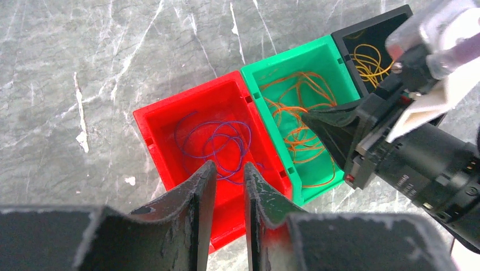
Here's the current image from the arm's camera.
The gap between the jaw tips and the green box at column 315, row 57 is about 22cm.
